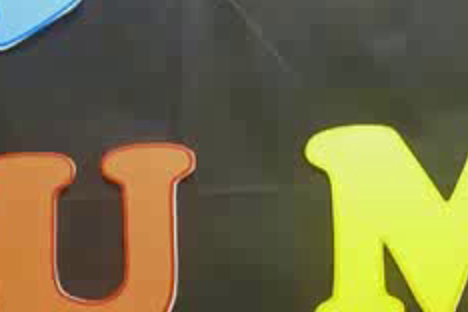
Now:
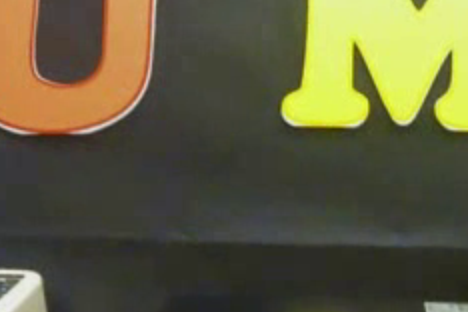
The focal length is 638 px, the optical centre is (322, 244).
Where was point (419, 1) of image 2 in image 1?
[445, 190]
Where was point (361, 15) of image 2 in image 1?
[387, 212]
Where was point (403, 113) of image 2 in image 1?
out of view
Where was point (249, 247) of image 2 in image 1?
out of view
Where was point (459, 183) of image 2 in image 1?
out of view
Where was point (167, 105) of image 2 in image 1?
out of view
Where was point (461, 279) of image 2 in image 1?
out of view
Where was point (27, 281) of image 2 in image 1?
out of view
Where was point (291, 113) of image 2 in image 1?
out of view
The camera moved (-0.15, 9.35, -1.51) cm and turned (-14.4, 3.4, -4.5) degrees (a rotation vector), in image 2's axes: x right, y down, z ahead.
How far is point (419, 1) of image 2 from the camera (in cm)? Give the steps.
Match in image 1: (445, 190)
Lens distortion: too large to triangulate
Depth by eye ≈ 76.6 cm
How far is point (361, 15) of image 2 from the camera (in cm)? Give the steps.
Match in image 1: (387, 212)
Lens distortion: too large to triangulate
Depth by eye ≈ 76.2 cm
